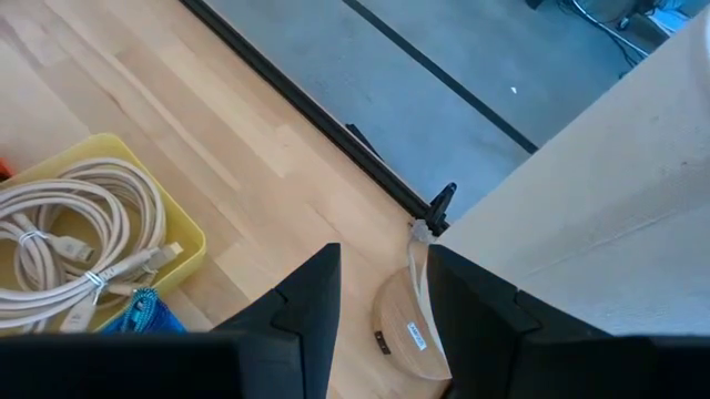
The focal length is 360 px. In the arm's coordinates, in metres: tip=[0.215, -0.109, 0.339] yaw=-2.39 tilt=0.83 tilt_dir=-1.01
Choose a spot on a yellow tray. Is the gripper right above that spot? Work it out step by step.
Yellow tray: at (102, 144)
Where the gripper would land: (299, 343)
Offset right in the image ≈ -0.245 m
Offset up in the image ≈ 0.203 m
Image right, in the arm's axes = (cos(yaw), sin(yaw)) = (cos(-2.39), sin(-2.39)) = (-0.731, -0.683)
Image up, in the arm's axes = (-sin(yaw), cos(yaw)) = (0.683, -0.731)
Move = offset right · image right + offset up · image up = -0.245 · (-0.731, -0.683) + 0.203 · (0.683, -0.731) = (0.318, 0.019) m
Target = tip + move = (0.215, -0.109) + (0.318, 0.019) = (0.533, -0.090) m
Length of the move = √(0.318² + 0.019²) = 0.319 m
Lined up (within 0.02 m)? 0.319 ≥ 0.02, so no
